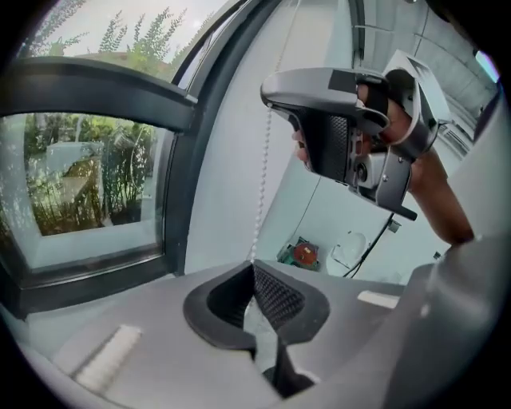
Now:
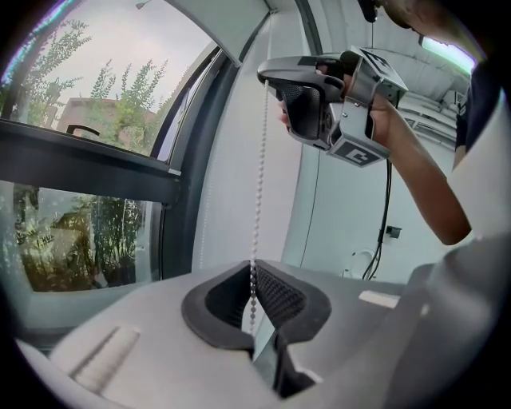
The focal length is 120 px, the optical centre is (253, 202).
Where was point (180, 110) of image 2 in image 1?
[202, 50]
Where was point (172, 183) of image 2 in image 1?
[188, 110]
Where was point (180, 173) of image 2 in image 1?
[196, 101]
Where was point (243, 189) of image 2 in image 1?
[256, 116]
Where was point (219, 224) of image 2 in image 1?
[228, 149]
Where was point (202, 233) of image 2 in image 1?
[209, 160]
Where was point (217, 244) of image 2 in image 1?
[223, 169]
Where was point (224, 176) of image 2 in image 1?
[239, 106]
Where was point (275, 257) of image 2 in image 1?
[276, 175]
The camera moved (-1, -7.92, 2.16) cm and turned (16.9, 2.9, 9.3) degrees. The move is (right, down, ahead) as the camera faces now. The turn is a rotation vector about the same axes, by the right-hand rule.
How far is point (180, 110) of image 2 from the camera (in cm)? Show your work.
Match in image 1: (202, 50)
Lens distortion: too large to triangulate
Depth by eye ≈ 32.5 cm
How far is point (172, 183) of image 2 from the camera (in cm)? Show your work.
Match in image 1: (188, 110)
Lens distortion: too large to triangulate
Depth by eye ≈ 27.1 cm
